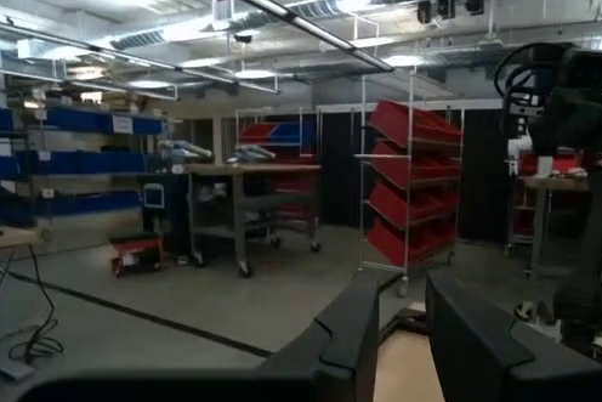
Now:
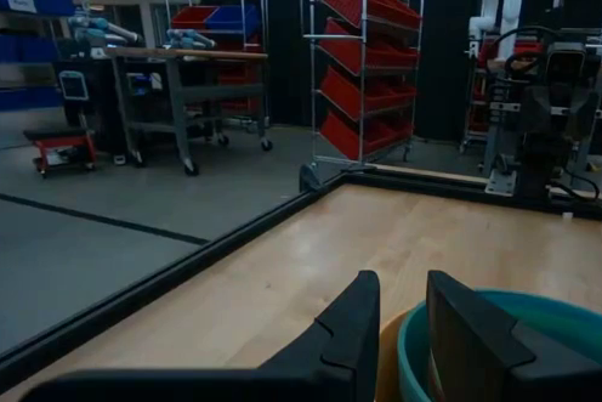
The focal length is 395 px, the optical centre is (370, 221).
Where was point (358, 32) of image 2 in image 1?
[404, 151]
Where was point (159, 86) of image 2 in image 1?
[223, 193]
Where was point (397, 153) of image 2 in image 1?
[441, 256]
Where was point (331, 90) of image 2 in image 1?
[379, 201]
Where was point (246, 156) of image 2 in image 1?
[297, 257]
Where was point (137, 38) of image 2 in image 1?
[210, 155]
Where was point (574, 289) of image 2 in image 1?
out of view
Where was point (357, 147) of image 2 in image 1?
[402, 255]
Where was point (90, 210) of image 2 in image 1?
[154, 312]
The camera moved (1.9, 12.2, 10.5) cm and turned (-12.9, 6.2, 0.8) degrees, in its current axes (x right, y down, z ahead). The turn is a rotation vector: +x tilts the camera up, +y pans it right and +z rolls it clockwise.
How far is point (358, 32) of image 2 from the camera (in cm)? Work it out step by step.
Same point in image 1: (404, 151)
Lens distortion: small
With the camera's turn undone = (404, 151) rotated by (12.9, -6.2, -0.8) degrees = (360, 54)
Shift in y = 54 - 32 = 22 px
Pixels from centre = 54 - 221 = -167 px
Depth = (focal length * move down - pixels from centre * move ahead) / shift = (395 * 12.2 - (-167) * 10.5) / 22 = (4819 - (-1753.5)) / 22 = 6572.5 / 22 = 298.8 cm
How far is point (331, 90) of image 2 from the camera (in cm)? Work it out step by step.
Same point in image 1: (379, 201)
Lens distortion: small
With the camera's turn undone = (379, 201) rotated by (12.9, -6.2, -0.8) degrees = (335, 109)
Shift in y = 109 - 90 = 19 px
Pixels from centre = 109 - 221 = -112 px
Depth = (focal length * move down - pixels from centre * move ahead) / shift = (395 * 12.2 - (-112) * 10.5) / 19 = (4819 - (-1176)) / 19 = 5995 / 19 = 315.5 cm
